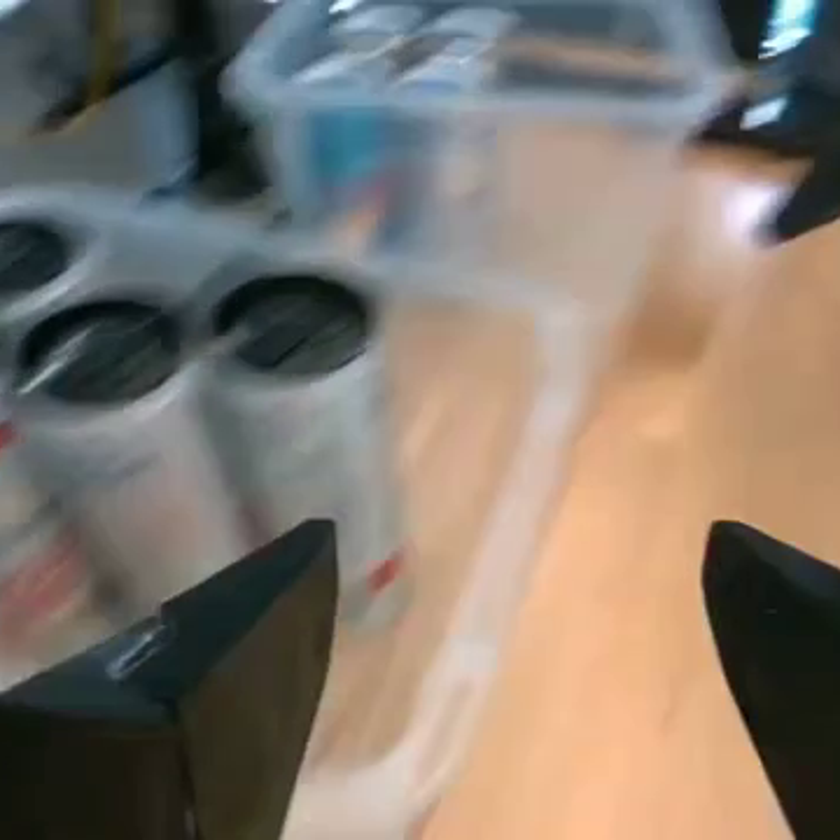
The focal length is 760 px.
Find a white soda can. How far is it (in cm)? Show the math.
Pixel: (108, 388)
Edges: (50, 478), (204, 431)
Size in the image = √((204 - 50)² + (478 - 431)²) = 161 px
Real size ≈ 5.0 cm
Distance from the camera = focal length · real size / size in the image = 760 · 5.0 / 161 = 23.6 cm
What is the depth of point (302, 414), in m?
0.228
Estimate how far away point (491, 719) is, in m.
0.320
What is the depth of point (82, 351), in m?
0.239
